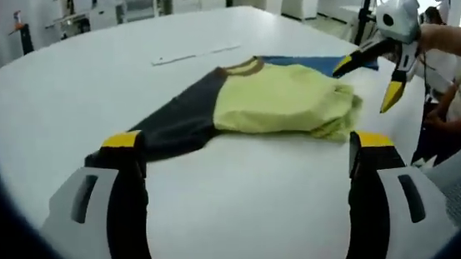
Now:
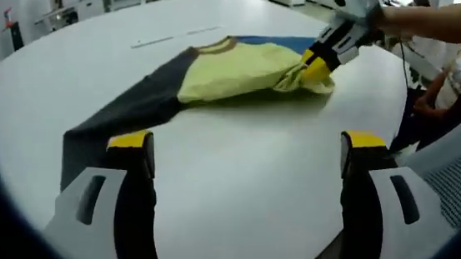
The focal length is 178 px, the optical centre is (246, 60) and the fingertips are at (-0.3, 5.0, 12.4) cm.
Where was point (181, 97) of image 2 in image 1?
[217, 123]
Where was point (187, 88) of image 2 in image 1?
[221, 112]
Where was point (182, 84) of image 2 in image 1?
[215, 107]
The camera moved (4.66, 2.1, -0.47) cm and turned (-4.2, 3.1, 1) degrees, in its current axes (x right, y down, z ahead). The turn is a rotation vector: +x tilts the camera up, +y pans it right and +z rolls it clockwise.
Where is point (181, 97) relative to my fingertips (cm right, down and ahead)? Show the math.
Match in image 1: (217, 123)
Lens distortion: too large to triangulate
Estimated depth: about 26.4 cm
Right of the camera: about -10.3 cm
Down from the camera: about 5.9 cm
Offset = (right, down, depth) - fingertips = (-10.3, 5.9, 26.4) - (-0.3, 5.0, 12.4) = (-10.0, 0.9, 14.0) cm
If I closed now, would that point be between the fingertips? no
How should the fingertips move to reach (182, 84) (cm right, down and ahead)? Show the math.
Match in image 1: (215, 107)
Lens distortion: too large to triangulate
Estimated depth: about 31.5 cm
Right of the camera: about -12.0 cm
Down from the camera: about 4.6 cm
Offset = (right, down, depth) - fingertips = (-12.0, 4.6, 31.5) - (-0.3, 5.0, 12.4) = (-11.7, -0.4, 19.1) cm
If I closed now, would that point be between the fingertips? no
